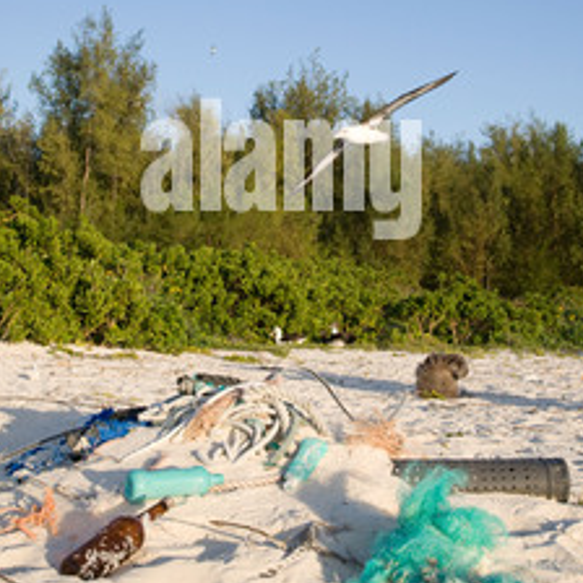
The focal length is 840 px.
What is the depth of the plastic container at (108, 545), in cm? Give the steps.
Edge pixels: (70, 576), (170, 498)
True size ~ 43.3 cm
Size in the image = sqrt((170 - 70)**2 + (576 - 498)**2) = 127 px
Depth = focal length * true size / size in the image = 840 * 43.3 / 127 = 286.4 cm
